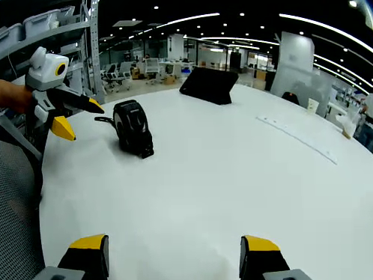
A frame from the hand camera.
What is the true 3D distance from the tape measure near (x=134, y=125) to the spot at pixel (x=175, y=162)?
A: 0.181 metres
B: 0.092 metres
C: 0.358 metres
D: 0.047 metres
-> B
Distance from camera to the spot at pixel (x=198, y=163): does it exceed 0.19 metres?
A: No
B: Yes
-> B
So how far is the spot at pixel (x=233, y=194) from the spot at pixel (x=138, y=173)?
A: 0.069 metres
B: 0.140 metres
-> B
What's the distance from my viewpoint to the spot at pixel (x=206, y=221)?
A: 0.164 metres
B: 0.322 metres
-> A
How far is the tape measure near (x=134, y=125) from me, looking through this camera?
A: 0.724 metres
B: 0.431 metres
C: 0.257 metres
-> C
